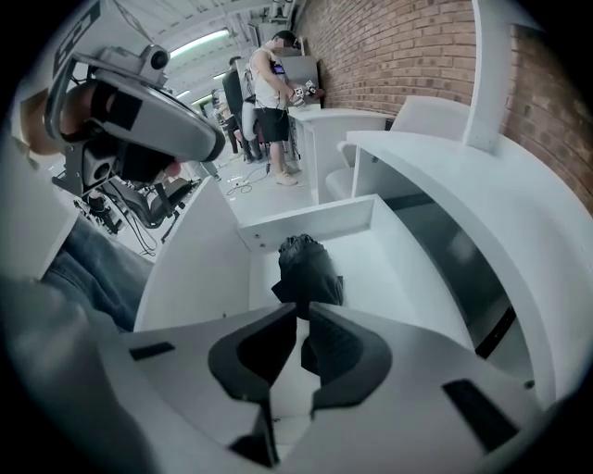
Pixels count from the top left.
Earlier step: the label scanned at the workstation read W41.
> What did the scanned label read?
The scanned label read W41.
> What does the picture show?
A fisheye view of a gripper over an open white drawer holding a crumpled black item, with people standing in a bright room behind.
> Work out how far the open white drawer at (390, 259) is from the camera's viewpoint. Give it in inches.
9.4 inches
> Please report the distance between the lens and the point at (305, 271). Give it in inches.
6.9 inches
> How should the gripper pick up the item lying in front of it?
Close the jaws gently around its middle, then lift straight up.
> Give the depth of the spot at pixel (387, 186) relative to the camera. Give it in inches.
10.5 inches
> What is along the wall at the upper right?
Reddish-brown bricks
